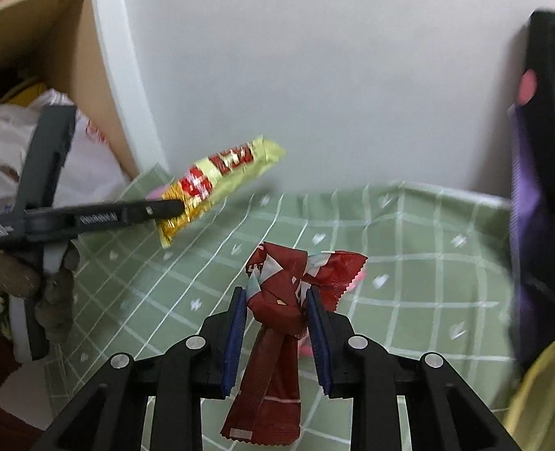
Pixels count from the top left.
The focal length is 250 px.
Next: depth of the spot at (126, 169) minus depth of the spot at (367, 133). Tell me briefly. About 0.135 metres further away.
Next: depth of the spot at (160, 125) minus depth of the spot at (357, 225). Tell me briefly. About 0.090 metres further away.
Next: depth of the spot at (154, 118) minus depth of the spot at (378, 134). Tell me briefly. About 0.113 metres further away.
